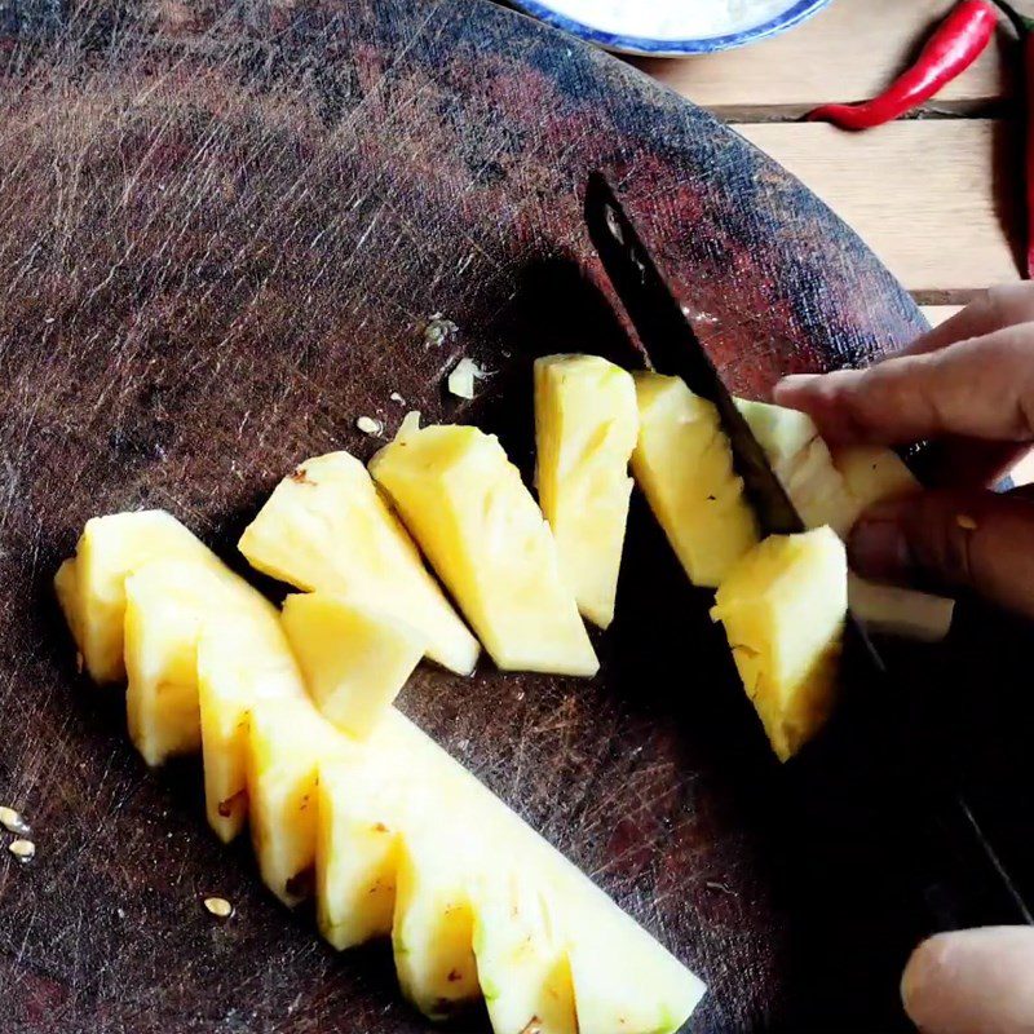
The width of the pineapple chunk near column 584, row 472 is 2 centimeters.
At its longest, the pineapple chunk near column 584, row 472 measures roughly 5 centimeters.
